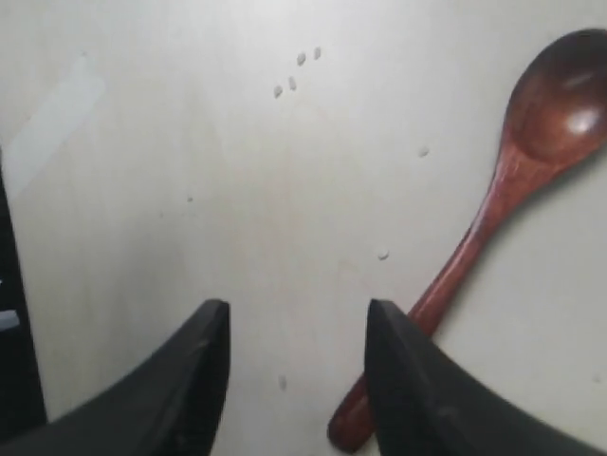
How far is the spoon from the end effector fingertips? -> My estimate: 126 millimeters.
